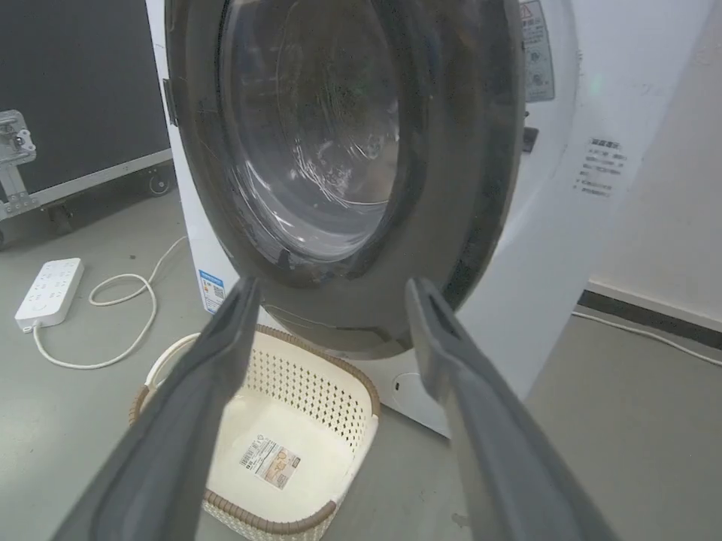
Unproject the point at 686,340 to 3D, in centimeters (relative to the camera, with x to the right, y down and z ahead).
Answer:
(71.7, 15.6, 85.8)

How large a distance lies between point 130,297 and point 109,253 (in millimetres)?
255

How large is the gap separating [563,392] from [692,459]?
207 millimetres

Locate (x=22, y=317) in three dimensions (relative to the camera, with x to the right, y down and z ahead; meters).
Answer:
(-0.730, 0.103, 0.706)

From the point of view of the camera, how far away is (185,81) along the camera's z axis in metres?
0.455

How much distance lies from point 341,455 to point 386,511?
0.316 feet

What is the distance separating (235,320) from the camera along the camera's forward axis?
88 millimetres

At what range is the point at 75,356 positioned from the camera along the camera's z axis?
67.5 centimetres

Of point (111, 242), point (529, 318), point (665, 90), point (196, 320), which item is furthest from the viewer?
point (111, 242)

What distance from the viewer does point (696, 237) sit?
77.1cm

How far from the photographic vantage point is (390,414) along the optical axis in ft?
2.113

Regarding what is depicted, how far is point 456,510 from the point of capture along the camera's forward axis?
1.730ft

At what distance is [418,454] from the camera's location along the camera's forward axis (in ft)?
1.948

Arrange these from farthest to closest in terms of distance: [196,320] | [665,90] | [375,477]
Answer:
[196,320], [375,477], [665,90]

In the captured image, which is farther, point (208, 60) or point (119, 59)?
point (119, 59)

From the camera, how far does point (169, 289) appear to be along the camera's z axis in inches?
34.30

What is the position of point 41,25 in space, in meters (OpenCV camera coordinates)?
(-0.770, -0.598, 0.776)

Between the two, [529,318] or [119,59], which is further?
[119,59]

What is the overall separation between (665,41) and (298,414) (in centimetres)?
62.3

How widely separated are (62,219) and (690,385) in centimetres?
161.9

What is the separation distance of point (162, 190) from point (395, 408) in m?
1.193

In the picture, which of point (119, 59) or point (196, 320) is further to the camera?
point (119, 59)

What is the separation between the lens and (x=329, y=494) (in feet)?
1.704
